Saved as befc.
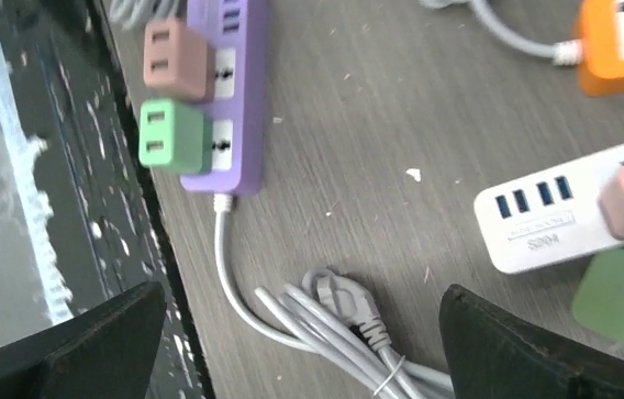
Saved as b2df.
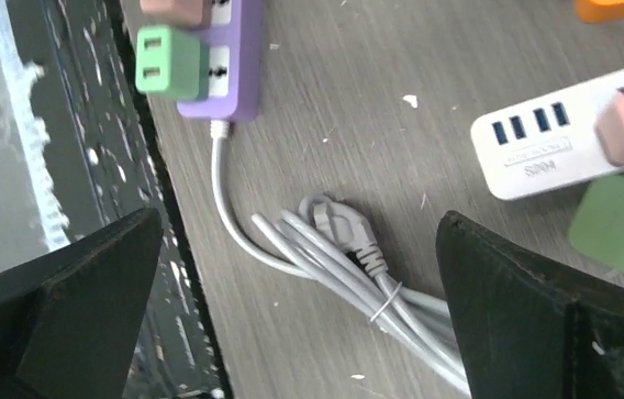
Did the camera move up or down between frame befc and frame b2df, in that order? Down.
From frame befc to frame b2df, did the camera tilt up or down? Down.
